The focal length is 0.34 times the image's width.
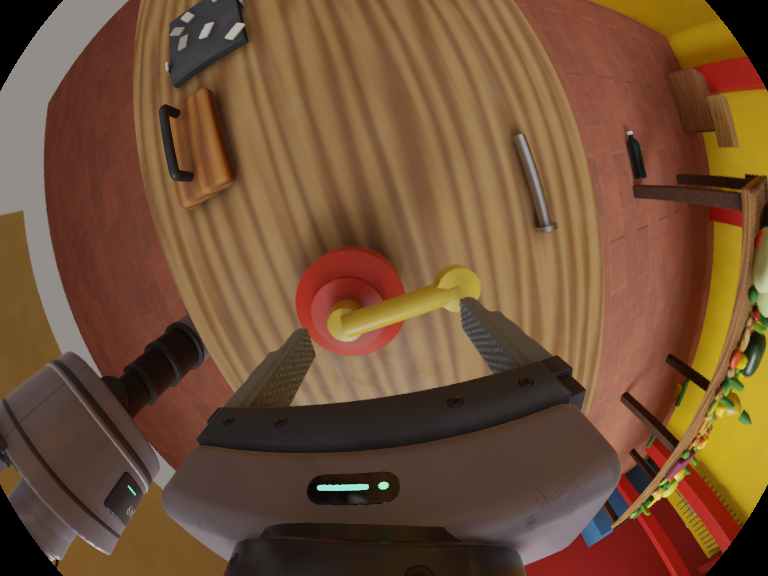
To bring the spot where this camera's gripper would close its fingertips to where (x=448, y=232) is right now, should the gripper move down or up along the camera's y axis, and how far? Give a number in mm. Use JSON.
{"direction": "up", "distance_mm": 91}

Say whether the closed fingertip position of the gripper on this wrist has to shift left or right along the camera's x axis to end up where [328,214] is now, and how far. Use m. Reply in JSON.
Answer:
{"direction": "left", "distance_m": 0.060}

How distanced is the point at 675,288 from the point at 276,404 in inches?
111.76

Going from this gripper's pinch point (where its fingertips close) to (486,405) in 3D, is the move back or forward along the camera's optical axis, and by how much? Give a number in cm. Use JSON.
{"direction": "back", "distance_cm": 12.6}

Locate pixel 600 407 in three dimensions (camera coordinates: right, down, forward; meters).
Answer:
(1.855, 1.024, 1.512)

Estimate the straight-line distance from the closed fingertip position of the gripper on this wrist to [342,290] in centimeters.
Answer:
6.0

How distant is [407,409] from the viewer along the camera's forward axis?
6.4 centimetres

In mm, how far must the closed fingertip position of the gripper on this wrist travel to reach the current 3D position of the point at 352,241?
126

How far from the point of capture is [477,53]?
0.210 metres

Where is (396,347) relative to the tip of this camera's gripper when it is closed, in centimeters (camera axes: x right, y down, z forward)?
(1.5, 4.4, 13.0)

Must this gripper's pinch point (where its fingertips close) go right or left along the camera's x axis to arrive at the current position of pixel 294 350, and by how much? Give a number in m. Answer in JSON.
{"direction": "left", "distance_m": 0.057}

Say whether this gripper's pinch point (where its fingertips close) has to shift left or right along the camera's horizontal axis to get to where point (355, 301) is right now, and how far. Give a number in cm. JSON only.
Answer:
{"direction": "left", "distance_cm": 2.5}

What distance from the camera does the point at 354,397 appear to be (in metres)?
0.335

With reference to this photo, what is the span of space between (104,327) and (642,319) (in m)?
4.186

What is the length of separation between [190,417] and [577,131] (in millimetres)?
2362

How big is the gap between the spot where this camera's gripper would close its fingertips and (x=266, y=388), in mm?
94

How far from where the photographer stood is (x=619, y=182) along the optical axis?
1.007 metres

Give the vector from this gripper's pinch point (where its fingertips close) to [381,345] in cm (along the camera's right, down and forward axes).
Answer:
(-0.3, 2.9, 7.6)

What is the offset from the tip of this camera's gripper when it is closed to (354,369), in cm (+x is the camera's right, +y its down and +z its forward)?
(-3.8, 7.5, 13.8)

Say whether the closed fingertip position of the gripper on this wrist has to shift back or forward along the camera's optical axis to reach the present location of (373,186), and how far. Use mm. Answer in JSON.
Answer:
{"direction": "forward", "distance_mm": 76}
